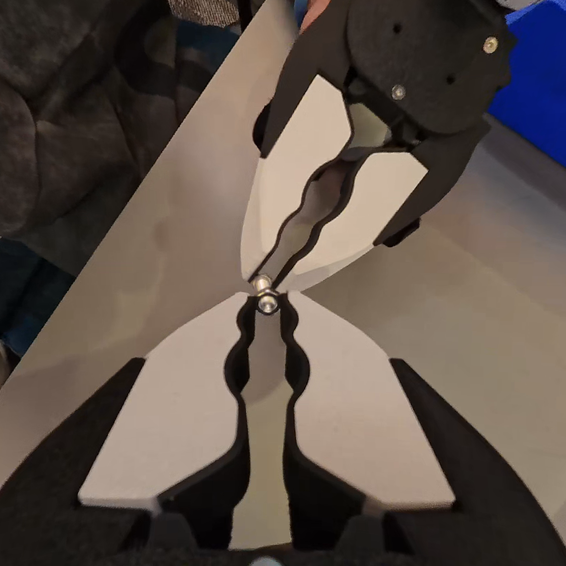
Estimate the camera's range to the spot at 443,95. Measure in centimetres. 17.1 cm.
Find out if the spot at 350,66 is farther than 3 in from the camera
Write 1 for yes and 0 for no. 1
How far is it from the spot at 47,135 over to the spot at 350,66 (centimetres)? 22.8 cm.
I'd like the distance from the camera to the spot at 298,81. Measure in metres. 0.168 m.
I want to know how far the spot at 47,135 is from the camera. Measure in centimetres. 27.9 cm.
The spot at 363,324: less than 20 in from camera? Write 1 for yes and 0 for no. 1
